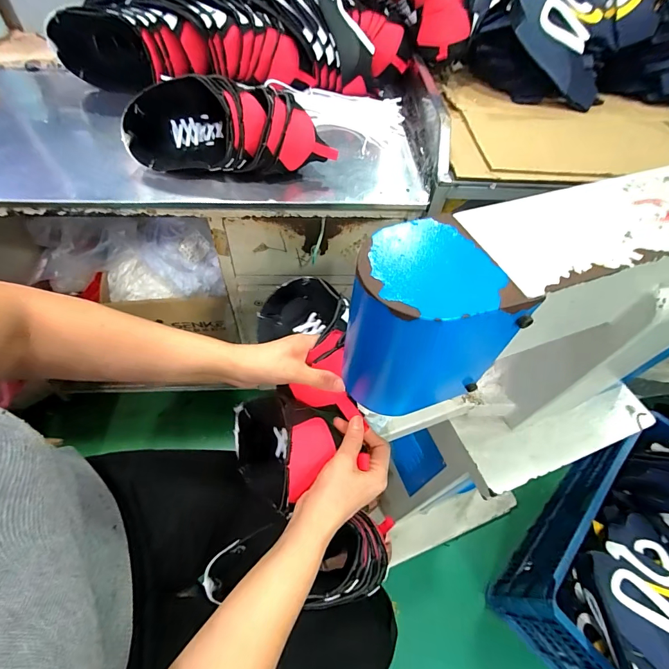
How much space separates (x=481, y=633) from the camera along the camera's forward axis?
1.027 m

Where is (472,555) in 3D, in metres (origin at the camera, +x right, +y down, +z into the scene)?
(0.437, 0.703, 1.179)

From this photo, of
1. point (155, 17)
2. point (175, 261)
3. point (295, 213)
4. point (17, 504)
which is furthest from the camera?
point (175, 261)

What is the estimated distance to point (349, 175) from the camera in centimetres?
64.2

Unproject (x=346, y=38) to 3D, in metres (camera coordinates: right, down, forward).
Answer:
(0.024, -0.623, 0.742)

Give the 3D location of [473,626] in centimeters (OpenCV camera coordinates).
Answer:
(38.8, 81.8, 104.2)

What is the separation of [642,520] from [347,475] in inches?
37.73

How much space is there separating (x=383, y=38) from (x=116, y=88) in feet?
2.035

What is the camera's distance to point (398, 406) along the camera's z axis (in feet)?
1.072

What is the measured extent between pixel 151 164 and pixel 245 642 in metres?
0.659

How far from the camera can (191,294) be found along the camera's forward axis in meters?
1.003

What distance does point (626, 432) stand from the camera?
0.527 metres

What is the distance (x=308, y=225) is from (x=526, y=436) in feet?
1.570

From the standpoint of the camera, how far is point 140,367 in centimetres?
35.4

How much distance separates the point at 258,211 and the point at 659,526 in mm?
1175

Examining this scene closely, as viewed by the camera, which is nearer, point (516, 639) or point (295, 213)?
point (295, 213)

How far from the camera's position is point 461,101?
77.8 cm

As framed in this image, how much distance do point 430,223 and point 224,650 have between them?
34.6 centimetres

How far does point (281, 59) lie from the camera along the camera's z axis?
0.728 m

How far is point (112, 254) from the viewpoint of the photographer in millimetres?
942

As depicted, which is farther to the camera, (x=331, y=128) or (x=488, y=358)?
(x=331, y=128)

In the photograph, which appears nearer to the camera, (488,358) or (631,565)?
(488,358)

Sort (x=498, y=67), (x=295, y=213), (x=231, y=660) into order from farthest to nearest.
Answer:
(x=498, y=67) → (x=295, y=213) → (x=231, y=660)
